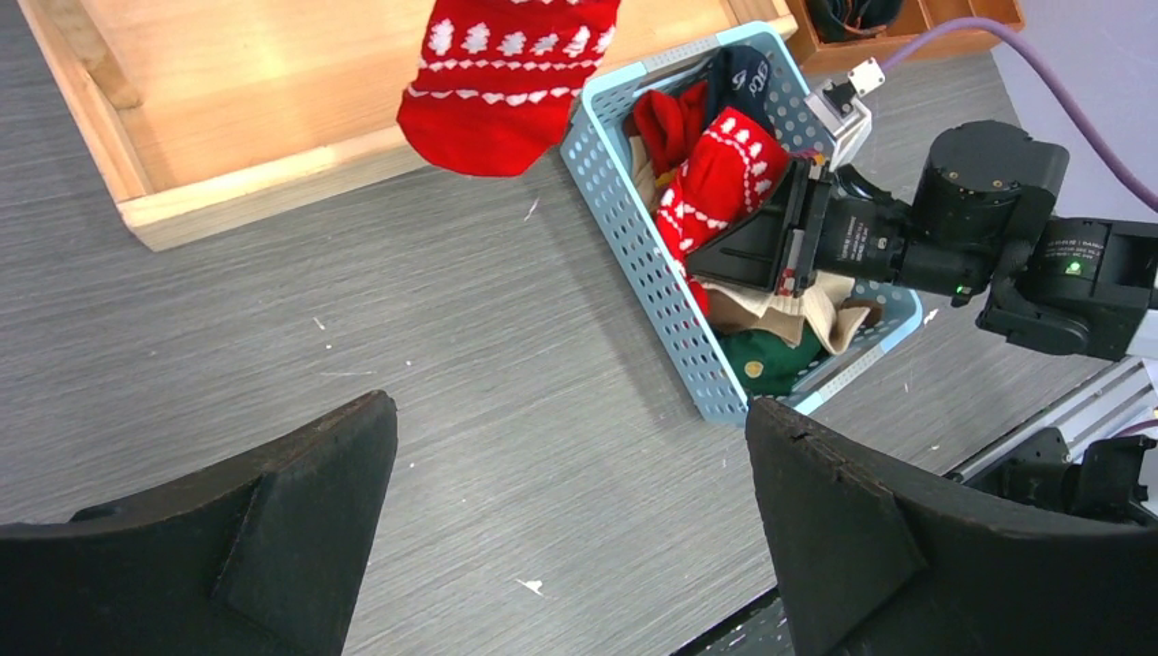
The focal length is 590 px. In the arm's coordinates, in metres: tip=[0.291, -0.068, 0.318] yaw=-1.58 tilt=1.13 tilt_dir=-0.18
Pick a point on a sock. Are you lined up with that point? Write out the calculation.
Sock: at (738, 67)
Where the gripper would land if it went straight down: (432, 443)
Offset right in the picture: about 0.211 m
Offset up in the picture: about 0.297 m
Picture right, in the arm's axes = (cos(yaw), sin(yaw)) = (cos(-1.58), sin(-1.58)) = (-0.009, -1.000)
Picture up, in the arm's axes = (-sin(yaw), cos(yaw)) = (1.000, -0.009)
Move = offset right * picture right + offset up * picture up = 0.211 * (-0.009, -1.000) + 0.297 * (1.000, -0.009) = (0.295, -0.214) m
Goal = tip + move = (0.291, -0.068) + (0.295, -0.214) = (0.586, -0.282) m
Length of the move = sqrt(0.295^2 + (-0.214)^2) = 0.364 m
Lined up (within 0.02 m)? 0.364 >= 0.02, so no
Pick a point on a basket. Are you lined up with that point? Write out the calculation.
Basket: at (597, 153)
Where the gripper would land if it went straight down: (432, 443)
Offset right in the picture: about 0.100 m
Offset up in the picture: about 0.212 m
Picture right, in the arm's axes = (cos(yaw), sin(yaw)) = (cos(-1.58), sin(-1.58)) = (-0.009, -1.000)
Picture up, in the arm's axes = (-sin(yaw), cos(yaw)) = (1.000, -0.009)
Move = offset right * picture right + offset up * picture up = 0.100 * (-0.009, -1.000) + 0.212 * (1.000, -0.009) = (0.211, -0.102) m
Goal = tip + move = (0.291, -0.068) + (0.211, -0.102) = (0.502, -0.170) m
Length of the move = sqrt(0.211^2 + (-0.102)^2) = 0.234 m
Lined up (within 0.02 m)? 0.234 >= 0.02, so no
